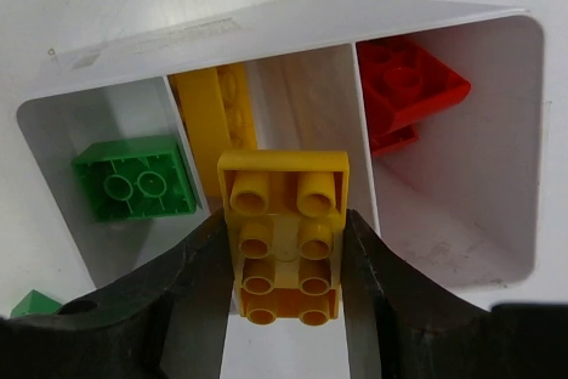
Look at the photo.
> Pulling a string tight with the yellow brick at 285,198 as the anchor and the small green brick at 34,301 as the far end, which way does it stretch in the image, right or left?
Left
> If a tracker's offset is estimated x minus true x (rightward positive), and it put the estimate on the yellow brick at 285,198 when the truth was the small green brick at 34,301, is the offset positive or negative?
Positive
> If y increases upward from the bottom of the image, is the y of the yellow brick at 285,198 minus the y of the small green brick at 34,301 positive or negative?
Positive
